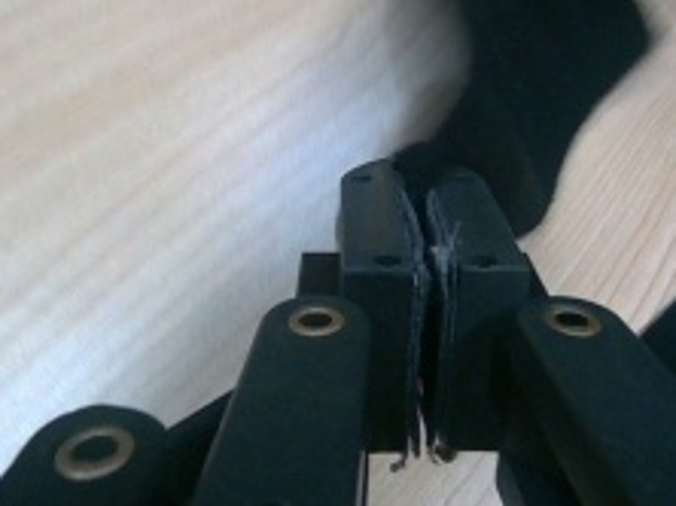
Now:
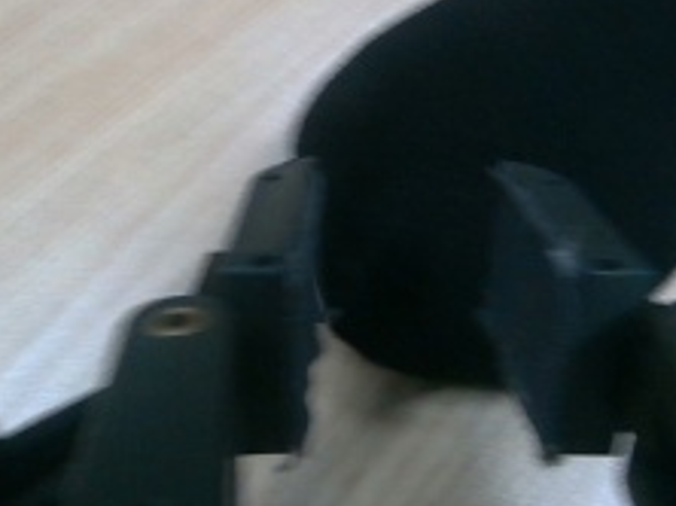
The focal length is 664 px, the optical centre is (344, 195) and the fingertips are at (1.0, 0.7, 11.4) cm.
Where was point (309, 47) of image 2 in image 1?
[248, 92]
